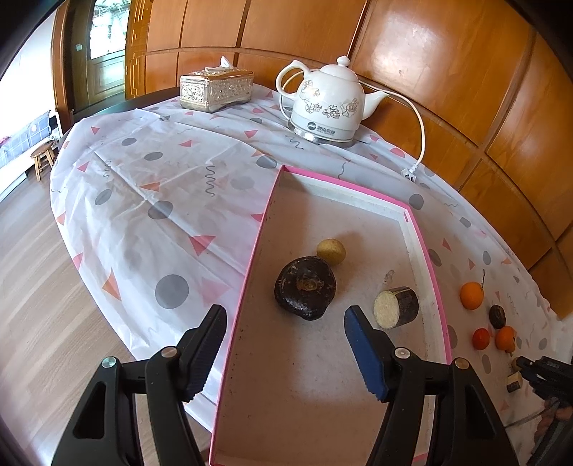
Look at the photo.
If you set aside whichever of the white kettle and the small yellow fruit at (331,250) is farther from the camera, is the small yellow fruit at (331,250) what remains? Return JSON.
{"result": "yes"}
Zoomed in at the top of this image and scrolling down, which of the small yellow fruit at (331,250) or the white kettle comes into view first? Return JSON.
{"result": "the white kettle"}
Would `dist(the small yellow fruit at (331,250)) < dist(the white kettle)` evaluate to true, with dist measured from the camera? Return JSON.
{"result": "yes"}
